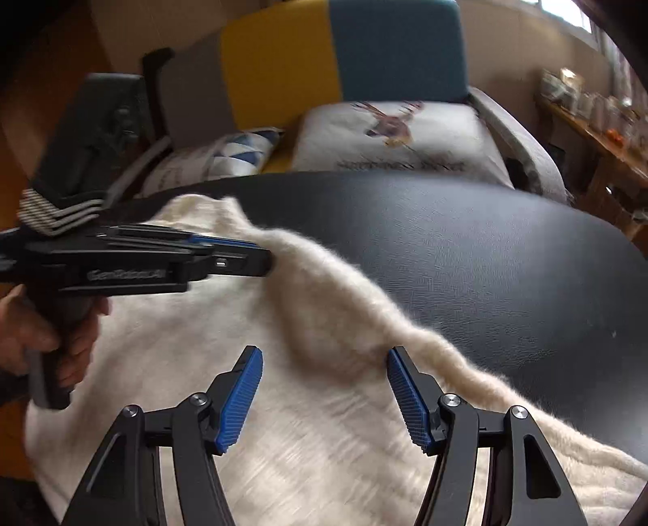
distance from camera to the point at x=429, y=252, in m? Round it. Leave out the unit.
0.20
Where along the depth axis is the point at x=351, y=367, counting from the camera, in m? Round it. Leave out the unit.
0.14
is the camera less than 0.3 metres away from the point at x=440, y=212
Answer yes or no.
Yes
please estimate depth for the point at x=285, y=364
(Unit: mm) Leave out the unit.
155
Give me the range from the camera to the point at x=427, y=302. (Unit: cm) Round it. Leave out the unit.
17
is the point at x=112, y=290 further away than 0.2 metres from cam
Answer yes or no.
No
